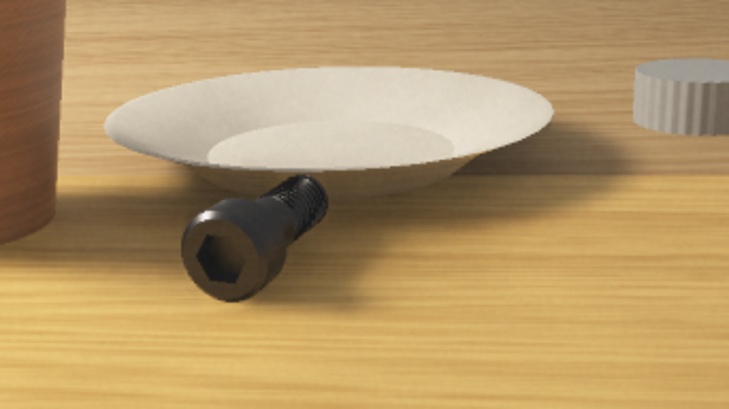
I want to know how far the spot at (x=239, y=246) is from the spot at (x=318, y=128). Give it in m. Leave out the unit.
0.170
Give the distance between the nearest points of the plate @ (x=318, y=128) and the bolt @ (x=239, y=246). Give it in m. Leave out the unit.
0.006
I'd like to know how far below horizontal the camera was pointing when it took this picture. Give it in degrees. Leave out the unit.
18
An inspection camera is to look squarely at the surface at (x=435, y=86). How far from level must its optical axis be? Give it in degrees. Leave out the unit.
66
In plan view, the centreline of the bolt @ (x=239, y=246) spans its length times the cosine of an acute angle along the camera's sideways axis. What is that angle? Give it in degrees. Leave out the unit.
69
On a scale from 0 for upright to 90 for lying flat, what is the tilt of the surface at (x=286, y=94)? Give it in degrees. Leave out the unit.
66
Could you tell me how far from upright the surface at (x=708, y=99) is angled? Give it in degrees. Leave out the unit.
0
